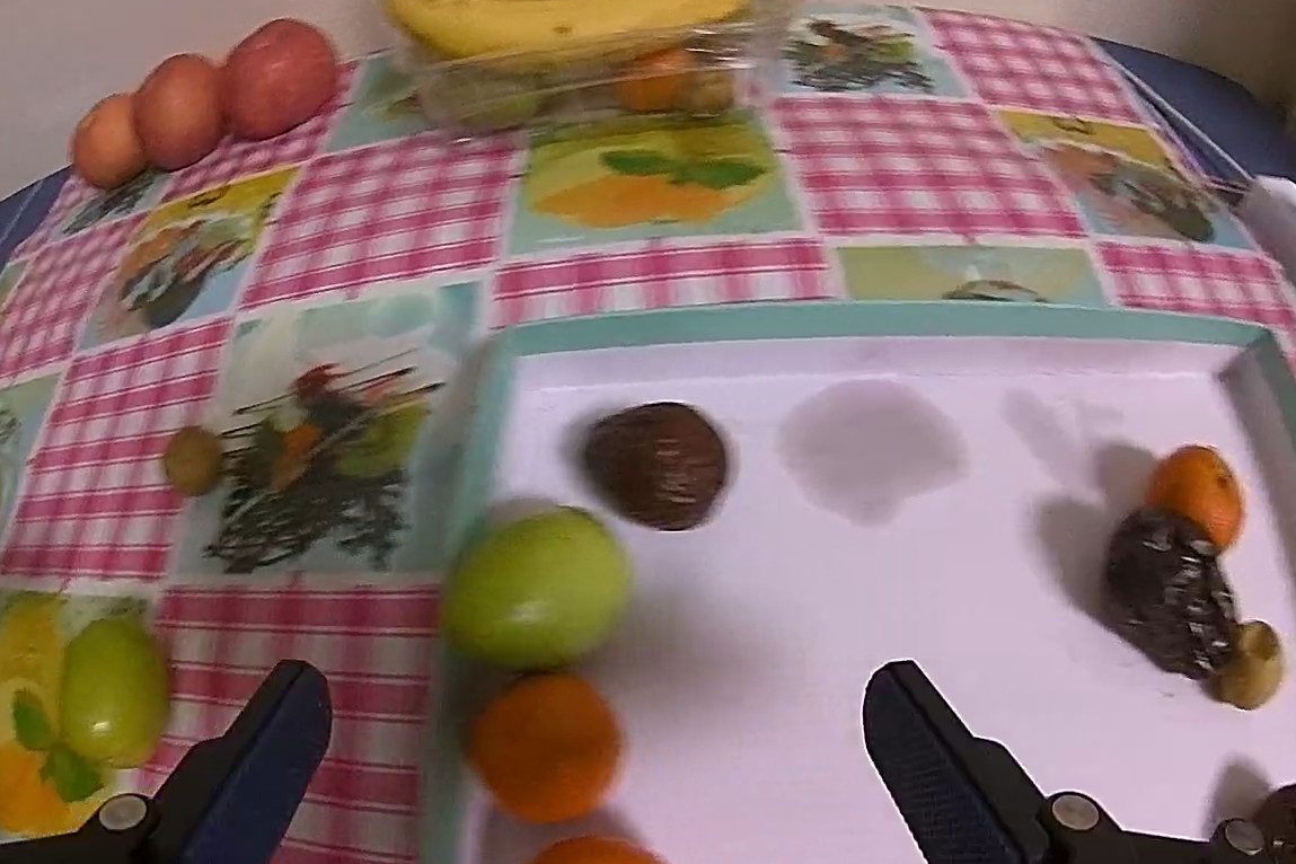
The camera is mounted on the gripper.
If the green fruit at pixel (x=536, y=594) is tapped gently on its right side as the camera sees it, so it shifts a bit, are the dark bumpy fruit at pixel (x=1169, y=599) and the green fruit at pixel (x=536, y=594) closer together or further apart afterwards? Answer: further apart
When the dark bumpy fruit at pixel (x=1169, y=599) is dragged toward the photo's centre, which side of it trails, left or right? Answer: right
